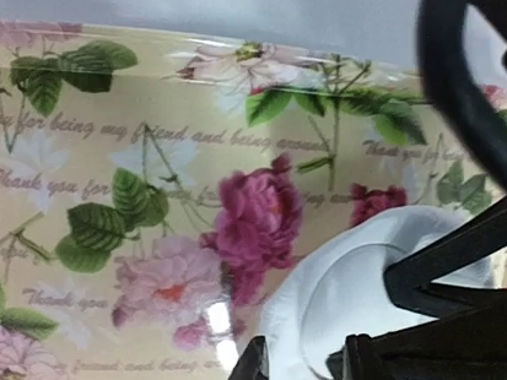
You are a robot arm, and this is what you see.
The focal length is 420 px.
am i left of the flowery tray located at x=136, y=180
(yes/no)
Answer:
No.
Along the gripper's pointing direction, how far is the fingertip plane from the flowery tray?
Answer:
3.2 cm more.
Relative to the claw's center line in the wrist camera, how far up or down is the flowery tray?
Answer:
Approximately 3.0 cm up.
